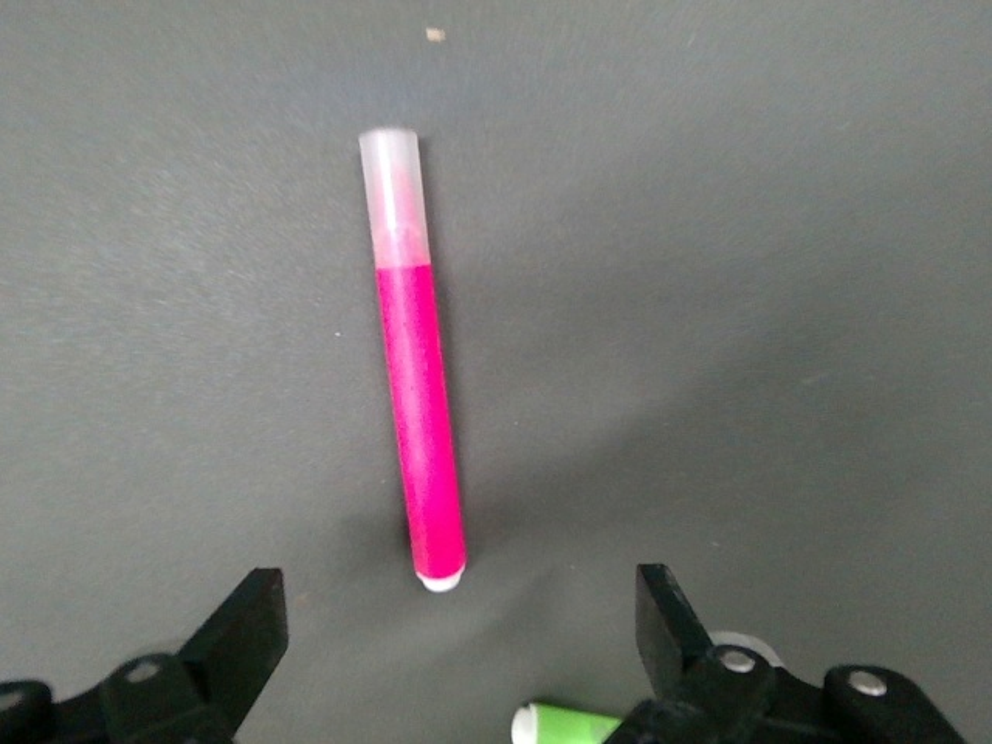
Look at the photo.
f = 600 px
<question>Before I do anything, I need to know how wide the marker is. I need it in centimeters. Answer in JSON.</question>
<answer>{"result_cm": 1.6}</answer>
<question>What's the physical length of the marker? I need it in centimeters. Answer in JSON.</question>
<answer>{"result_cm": 13.3}</answer>
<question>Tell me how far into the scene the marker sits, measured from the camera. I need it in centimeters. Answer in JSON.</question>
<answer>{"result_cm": 17.1}</answer>
